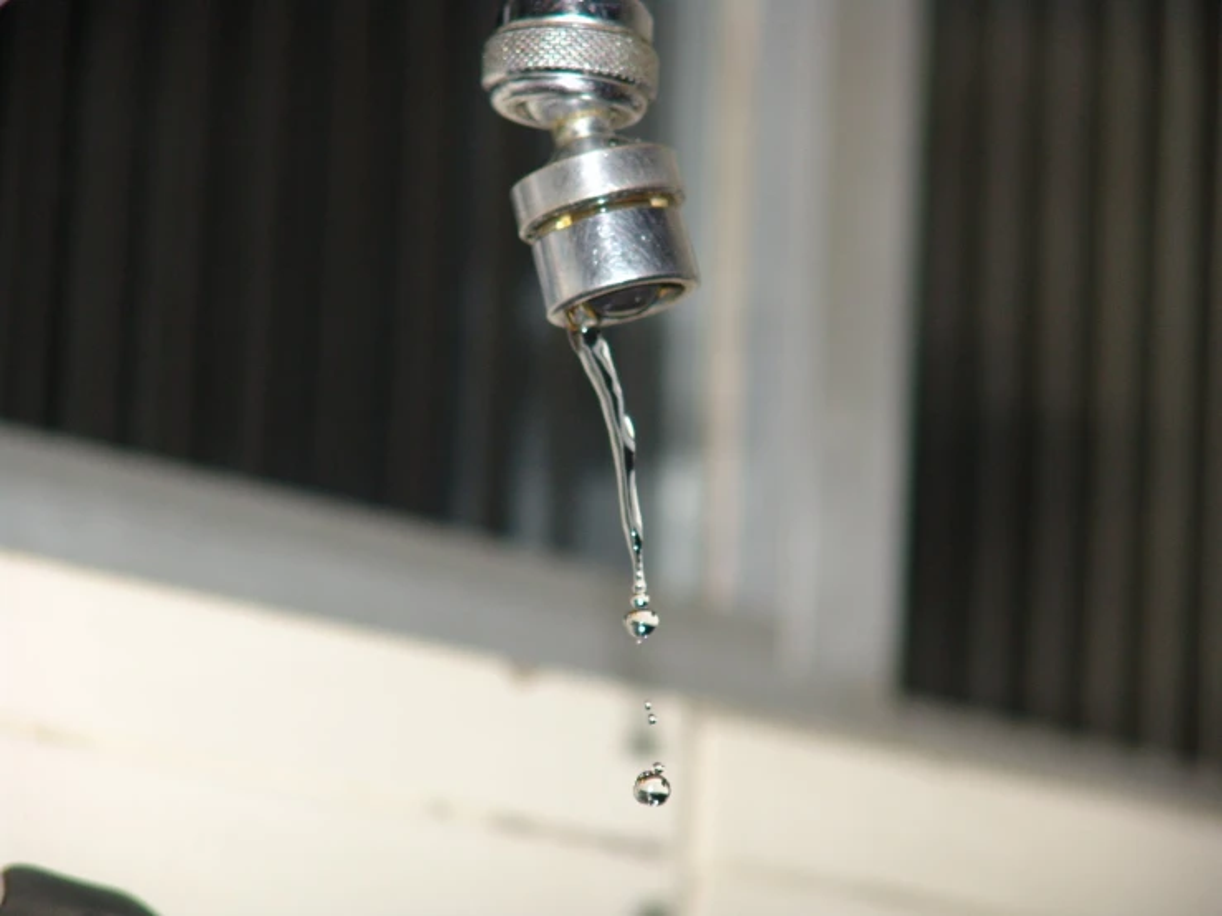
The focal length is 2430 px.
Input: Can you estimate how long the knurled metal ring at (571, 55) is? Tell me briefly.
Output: Lengthwise, the knurled metal ring at (571, 55) comes in at around 0.024 metres.
